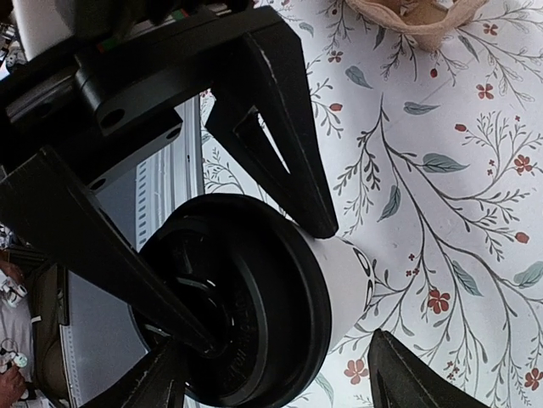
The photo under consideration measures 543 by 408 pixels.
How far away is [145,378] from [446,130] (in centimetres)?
21.1

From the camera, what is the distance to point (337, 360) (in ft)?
0.592

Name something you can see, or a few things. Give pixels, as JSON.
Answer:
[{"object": "cup", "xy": [348, 276]}]

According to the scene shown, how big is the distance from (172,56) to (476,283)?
0.623ft

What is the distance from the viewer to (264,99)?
9.3 cm

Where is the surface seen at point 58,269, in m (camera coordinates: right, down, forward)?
(-0.504, 0.157, 0.541)

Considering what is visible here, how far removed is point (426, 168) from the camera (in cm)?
17.4

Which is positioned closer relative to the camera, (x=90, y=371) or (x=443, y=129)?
(x=443, y=129)

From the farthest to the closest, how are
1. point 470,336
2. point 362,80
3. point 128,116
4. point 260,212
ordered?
1. point 362,80
2. point 470,336
3. point 260,212
4. point 128,116

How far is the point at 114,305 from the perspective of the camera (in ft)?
1.190

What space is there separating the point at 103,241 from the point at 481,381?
20.7cm

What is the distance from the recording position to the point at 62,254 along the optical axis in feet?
0.185

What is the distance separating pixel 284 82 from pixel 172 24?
40 mm

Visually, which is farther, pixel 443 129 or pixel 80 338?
pixel 80 338

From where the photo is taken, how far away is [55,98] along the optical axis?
6.0cm

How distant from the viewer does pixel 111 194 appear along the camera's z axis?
0.429m

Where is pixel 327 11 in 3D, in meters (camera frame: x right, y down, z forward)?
(0.056, -0.196, 0.251)

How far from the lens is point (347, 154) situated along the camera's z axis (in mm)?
210
